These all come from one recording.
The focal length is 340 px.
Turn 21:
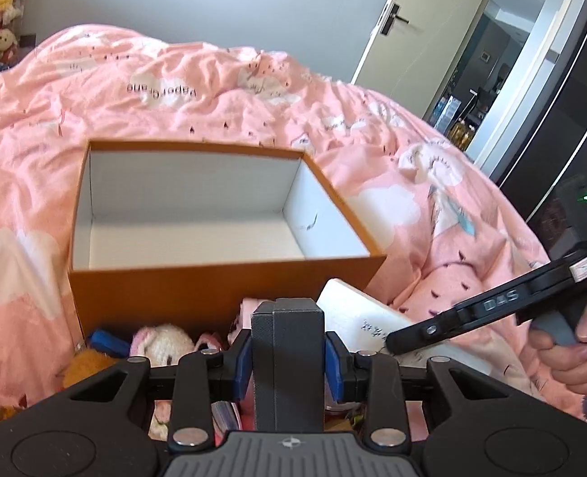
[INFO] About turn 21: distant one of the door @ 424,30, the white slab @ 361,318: The door.
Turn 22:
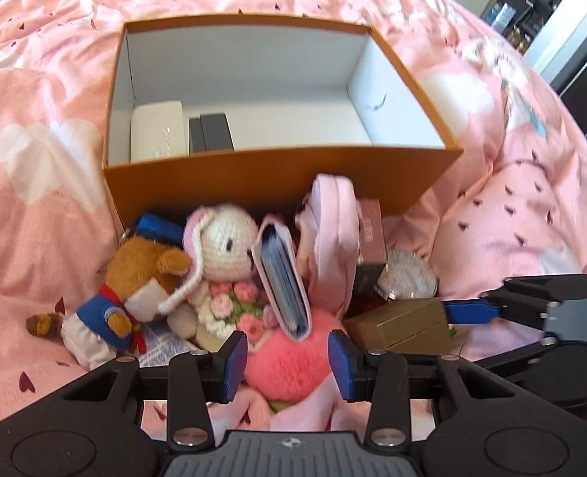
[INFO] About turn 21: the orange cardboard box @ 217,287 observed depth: 26.3 cm.
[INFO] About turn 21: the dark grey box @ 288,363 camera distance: 12.2 cm.
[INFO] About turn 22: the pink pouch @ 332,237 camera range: 20.6 cm.
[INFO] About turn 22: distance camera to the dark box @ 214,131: 26.7 cm.
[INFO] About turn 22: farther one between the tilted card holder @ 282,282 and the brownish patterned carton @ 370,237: The brownish patterned carton.
